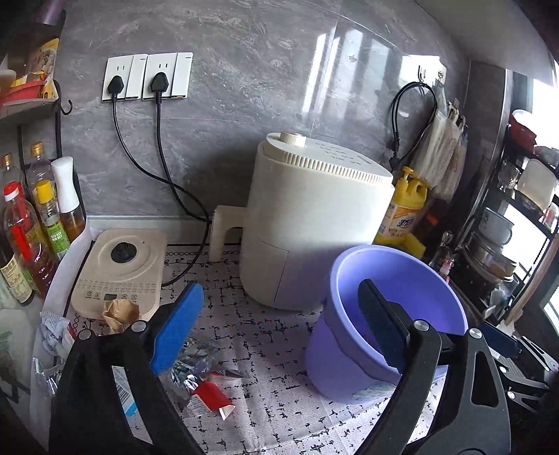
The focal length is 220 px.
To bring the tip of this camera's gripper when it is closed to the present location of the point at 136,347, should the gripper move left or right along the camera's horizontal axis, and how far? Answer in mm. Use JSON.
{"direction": "left", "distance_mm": 51}

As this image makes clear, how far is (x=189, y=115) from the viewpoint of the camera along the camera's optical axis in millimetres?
335

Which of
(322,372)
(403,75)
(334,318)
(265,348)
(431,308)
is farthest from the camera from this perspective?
(403,75)

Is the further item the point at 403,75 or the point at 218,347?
the point at 403,75

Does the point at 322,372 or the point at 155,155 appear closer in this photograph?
the point at 322,372

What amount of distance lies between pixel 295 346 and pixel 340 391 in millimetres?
116

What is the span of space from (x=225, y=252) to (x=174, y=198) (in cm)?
16.1

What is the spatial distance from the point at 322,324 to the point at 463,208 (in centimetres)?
65.8

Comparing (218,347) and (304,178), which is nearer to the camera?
(304,178)

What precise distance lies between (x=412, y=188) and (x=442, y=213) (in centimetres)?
20.7

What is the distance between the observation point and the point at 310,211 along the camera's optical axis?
0.249m

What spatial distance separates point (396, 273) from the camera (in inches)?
10.91

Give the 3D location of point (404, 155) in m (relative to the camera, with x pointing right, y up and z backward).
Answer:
(0.361, 0.198, -0.522)

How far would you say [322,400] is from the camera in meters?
0.220

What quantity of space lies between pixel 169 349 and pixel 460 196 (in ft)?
2.655

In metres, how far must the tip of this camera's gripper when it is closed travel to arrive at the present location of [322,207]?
0.138

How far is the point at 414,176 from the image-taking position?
50.6 centimetres

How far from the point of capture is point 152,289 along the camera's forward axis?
292 mm

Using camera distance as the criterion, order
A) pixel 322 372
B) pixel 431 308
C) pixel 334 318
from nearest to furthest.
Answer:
pixel 334 318
pixel 322 372
pixel 431 308

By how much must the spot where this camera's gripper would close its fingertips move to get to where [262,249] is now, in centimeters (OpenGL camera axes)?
(-2.2, 0.1, -16.2)

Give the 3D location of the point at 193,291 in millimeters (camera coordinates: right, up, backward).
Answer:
(-43, -34, -99)

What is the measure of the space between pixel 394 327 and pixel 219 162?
1.341ft

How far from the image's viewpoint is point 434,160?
0.474m

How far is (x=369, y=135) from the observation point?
0.468 meters

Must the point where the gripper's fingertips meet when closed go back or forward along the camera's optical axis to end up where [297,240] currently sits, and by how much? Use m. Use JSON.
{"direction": "forward", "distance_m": 0.139}

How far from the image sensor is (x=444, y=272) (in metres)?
0.431

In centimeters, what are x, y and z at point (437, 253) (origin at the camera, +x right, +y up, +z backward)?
(49.9, -9.0, -53.9)
